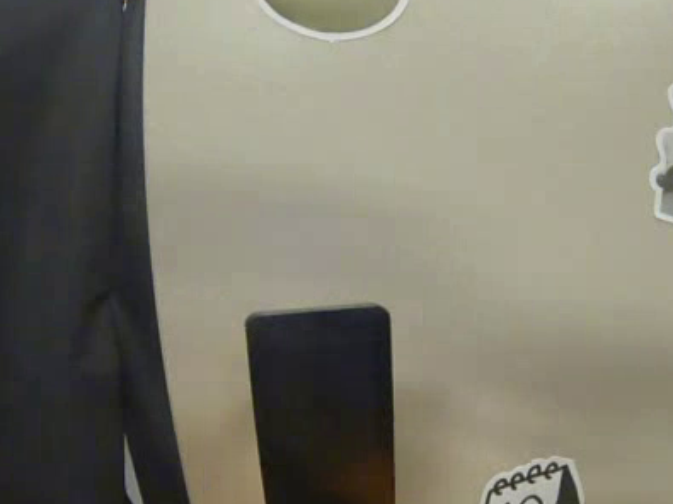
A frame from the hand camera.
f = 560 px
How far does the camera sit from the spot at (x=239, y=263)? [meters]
Looks like 0.152 m.

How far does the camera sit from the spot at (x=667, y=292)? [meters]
Looks like 0.175 m.

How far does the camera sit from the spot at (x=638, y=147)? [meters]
Looks like 0.175 m.

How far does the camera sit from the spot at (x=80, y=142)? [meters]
Looks like 0.593 m.

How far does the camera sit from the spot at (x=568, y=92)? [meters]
Looks like 0.172 m.

